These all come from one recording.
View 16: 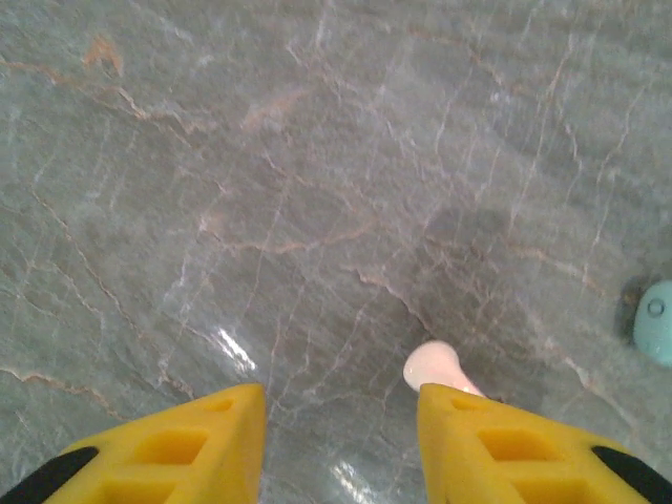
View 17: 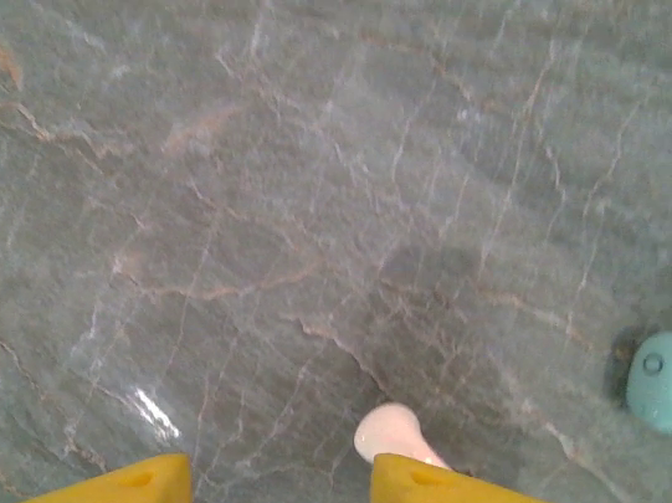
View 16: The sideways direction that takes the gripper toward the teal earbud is right.
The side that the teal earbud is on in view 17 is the right.
